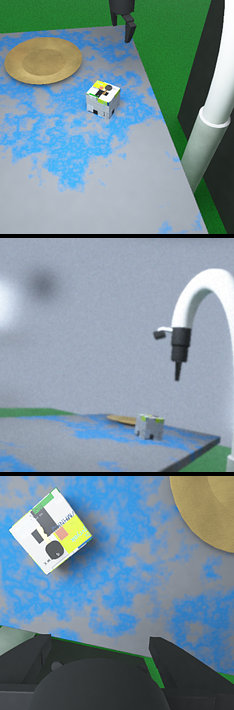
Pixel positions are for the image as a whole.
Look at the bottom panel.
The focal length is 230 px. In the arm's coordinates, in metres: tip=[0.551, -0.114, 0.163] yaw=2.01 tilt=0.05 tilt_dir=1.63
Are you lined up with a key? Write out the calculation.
Key: pixel (51, 545)
Where the gripper would land: (95, 581)
Error right in the picture ≈ -0.054 m
Error up in the picture ≈ 0.057 m
Picture right, in the arm's axes = (cos(yaw), sin(yaw)) = (cos(2.01), sin(2.01)) = (-0.425, 0.905)
Picture up, in the arm's axes = (-sin(yaw), cos(yaw)) = (-0.905, -0.425)
Move = error right × picture right + error up × picture up = -0.054 × (-0.425, 0.905) + 0.057 × (-0.905, -0.425) = (-0.029, -0.073) m
Target = tip + move = (0.551, -0.114) + (-0.029, -0.073) = (0.522, -0.187) m
Distance to move = √((-0.029)² + (-0.073)²) = 0.079 m
Lined up (within 0.02 m)? 0.079 ≥ 0.02, so no
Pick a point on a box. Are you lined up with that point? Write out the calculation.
Box: pixel (55, 529)
Where the gripper would land: (95, 581)
Error right in the picture ≈ -0.048 m
Error up in the picture ≈ 0.076 m
Picture right, in the arm's axes = (cos(yaw), sin(yaw)) = (cos(2.01), sin(2.01)) = (-0.425, 0.905)
Picture up, in the arm's axes = (-sin(yaw), cos(yaw)) = (-0.905, -0.425)
Move = error right × picture right + error up × picture up = -0.048 × (-0.425, 0.905) + 0.076 × (-0.905, -0.425) = (-0.048, -0.076) m
Target = tip + move = (0.551, -0.114) + (-0.048, -0.076) = (0.503, -0.190) m
Distance to move = √((-0.048)² + (-0.076)²) = 0.090 m
Lined up (within 0.02 m)? 0.090 ≥ 0.02, so no
